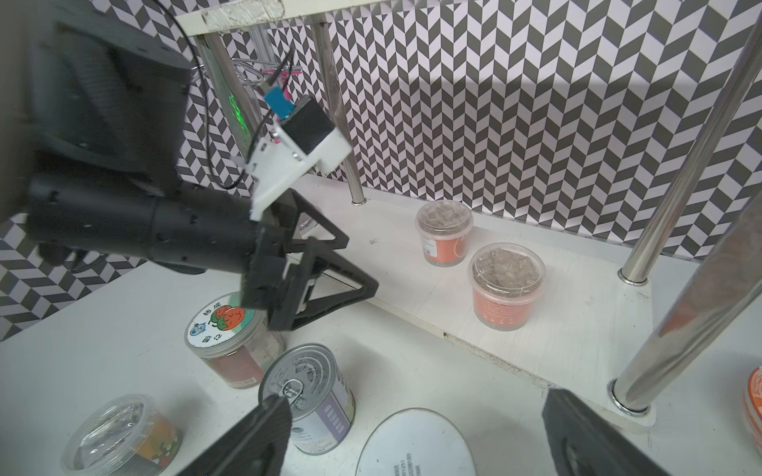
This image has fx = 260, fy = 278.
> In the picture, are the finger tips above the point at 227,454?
Yes.
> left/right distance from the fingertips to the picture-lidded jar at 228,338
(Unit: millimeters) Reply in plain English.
Compared with the fingertips, the picture-lidded jar at 228,338 sits off to the side by 192 millimeters to the left.
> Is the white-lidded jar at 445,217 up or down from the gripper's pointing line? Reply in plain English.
In the gripper's frame, pointing straight at the white-lidded jar at 445,217 requires the gripper to move down.
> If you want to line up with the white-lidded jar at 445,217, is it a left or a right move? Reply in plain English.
To reach the white-lidded jar at 445,217, the hand has to go right.
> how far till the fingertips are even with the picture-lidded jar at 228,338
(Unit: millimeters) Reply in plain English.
The approach-axis offset between the TCP and the picture-lidded jar at 228,338 is 153 millimeters.
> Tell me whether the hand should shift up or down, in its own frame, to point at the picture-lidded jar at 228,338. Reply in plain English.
To aim directly at the picture-lidded jar at 228,338, the end effector must shift, in its own frame, down.
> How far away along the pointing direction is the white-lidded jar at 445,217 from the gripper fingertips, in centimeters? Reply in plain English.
For the fingertips to be even with the white-lidded jar at 445,217, the arm must advance 30 centimeters.
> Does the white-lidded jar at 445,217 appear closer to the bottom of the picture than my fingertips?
No.
